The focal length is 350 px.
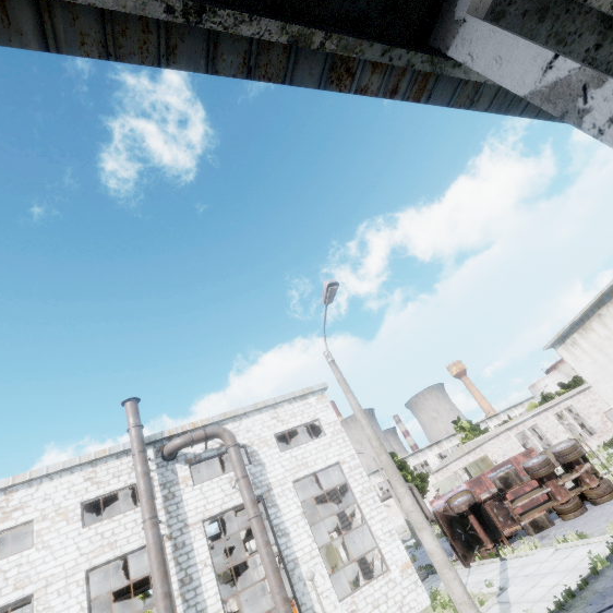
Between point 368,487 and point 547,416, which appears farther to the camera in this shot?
point 547,416

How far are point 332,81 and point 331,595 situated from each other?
60.7 ft

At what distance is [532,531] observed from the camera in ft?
57.7

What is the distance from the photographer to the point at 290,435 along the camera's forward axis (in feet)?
84.2

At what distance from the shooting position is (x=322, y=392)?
70.1ft

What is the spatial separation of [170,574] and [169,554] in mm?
676

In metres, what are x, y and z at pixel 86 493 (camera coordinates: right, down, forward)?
(-9.56, 8.12, 14.92)

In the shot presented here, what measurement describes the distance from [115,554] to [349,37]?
60.0ft

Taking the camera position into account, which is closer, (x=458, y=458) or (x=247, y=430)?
(x=247, y=430)

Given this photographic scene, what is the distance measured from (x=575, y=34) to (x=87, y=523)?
92.8 ft

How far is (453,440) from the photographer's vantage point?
69632 mm

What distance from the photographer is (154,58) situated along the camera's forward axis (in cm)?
332

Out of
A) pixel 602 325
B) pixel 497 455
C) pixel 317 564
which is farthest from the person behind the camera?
pixel 497 455

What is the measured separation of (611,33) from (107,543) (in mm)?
20836

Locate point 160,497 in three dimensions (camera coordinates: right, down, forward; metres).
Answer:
(-6.58, 8.63, 15.55)

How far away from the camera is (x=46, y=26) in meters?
2.85

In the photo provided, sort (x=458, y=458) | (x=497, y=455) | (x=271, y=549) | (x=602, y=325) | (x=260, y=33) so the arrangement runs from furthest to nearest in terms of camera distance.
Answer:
(x=458, y=458)
(x=497, y=455)
(x=602, y=325)
(x=271, y=549)
(x=260, y=33)

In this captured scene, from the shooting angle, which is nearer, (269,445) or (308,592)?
(308,592)

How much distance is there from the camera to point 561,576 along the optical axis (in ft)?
37.7

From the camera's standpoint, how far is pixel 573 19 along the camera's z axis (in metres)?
5.14

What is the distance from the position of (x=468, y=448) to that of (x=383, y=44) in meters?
39.1

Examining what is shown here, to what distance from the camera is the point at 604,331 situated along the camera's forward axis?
23.1m

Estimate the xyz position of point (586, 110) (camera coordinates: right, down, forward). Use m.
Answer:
(2.43, -1.71, 3.10)
